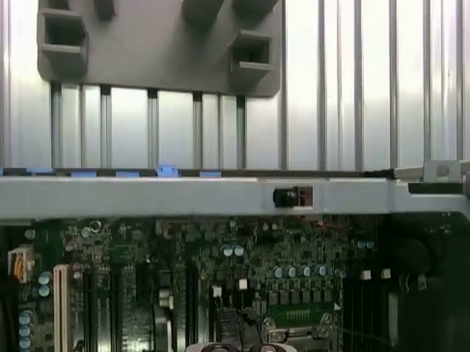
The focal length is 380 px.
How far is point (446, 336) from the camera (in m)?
0.29
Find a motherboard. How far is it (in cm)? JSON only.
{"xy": [116, 289], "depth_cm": 30.6}
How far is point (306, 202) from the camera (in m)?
0.18
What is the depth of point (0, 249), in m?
0.28
